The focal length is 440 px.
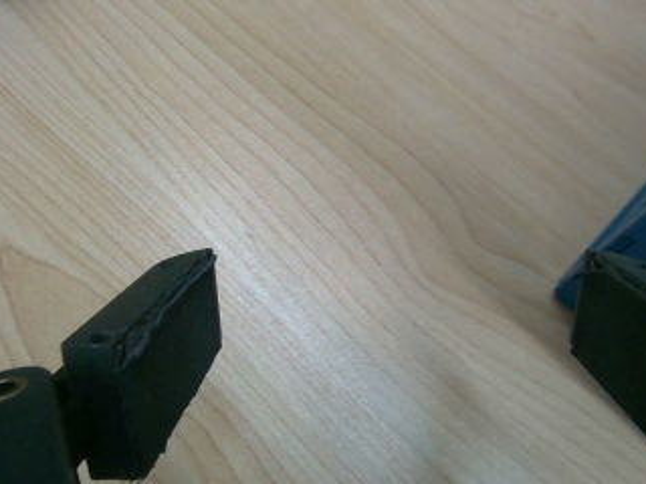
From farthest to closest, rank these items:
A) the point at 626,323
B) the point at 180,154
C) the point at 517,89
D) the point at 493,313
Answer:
1. the point at 517,89
2. the point at 180,154
3. the point at 493,313
4. the point at 626,323

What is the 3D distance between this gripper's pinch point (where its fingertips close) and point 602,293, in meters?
0.048

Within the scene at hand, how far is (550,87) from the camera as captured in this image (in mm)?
204

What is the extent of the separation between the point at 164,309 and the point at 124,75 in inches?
6.04

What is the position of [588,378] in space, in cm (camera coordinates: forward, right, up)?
(13.4, 8.5, -4.4)

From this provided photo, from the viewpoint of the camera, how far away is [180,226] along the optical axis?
15.6 cm

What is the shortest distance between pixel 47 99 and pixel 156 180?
0.062m

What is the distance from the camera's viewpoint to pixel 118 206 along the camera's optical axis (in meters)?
0.158

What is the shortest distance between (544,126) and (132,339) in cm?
19.0

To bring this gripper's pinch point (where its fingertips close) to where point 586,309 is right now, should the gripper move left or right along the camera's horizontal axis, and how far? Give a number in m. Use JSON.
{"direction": "right", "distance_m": 0.036}

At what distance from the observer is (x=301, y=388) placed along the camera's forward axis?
5.12 inches

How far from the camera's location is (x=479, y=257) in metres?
0.154

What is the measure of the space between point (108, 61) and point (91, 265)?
0.100 m

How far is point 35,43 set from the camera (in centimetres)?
19.8

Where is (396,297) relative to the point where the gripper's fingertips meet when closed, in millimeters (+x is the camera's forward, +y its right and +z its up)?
(34, 7, -12)

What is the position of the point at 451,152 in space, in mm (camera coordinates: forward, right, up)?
(179, 54, 37)

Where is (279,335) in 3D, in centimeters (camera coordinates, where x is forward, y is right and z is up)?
(13.8, -1.3, -2.9)

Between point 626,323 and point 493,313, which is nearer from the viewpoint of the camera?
point 626,323

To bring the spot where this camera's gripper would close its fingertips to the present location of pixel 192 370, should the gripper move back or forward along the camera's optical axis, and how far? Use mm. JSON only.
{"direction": "back", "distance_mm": 26}

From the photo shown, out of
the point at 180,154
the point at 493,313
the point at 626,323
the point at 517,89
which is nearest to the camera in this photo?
the point at 626,323

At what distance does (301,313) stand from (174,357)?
6.6cm

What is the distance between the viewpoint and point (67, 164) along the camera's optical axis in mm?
166

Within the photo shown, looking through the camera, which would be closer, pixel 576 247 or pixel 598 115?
pixel 576 247

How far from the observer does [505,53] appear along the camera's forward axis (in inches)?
8.51

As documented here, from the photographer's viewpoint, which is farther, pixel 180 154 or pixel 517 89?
pixel 517 89

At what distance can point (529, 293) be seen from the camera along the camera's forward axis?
0.485 ft

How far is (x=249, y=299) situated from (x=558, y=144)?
0.483ft
